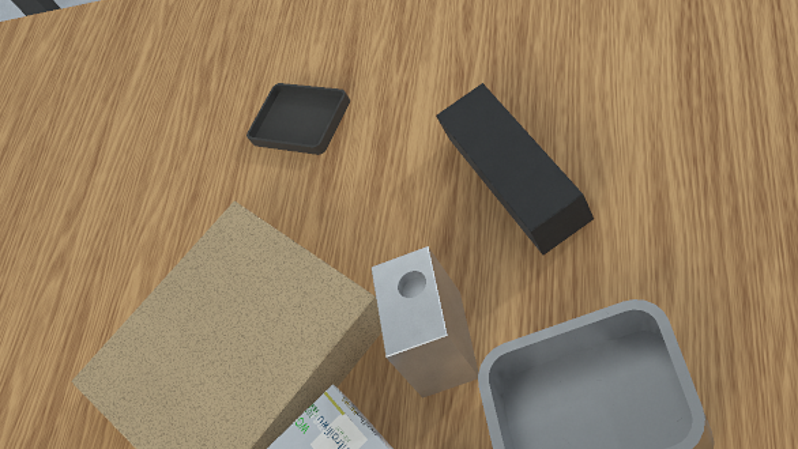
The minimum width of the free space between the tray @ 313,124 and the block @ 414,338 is 0.169 m.
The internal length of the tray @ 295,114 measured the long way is 0.070 m.
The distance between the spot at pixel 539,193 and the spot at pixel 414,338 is 0.132 m.
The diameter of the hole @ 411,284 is 0.019 m.
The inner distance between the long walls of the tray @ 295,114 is 0.054 m.
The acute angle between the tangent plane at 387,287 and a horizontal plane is 0 deg.
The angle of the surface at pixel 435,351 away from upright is 0 deg.
